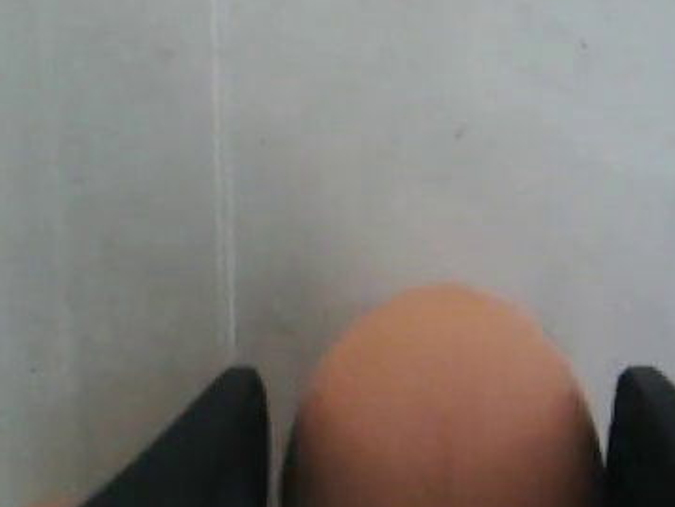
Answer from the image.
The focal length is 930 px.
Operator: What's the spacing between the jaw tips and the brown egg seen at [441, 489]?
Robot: 0.6 inches away.
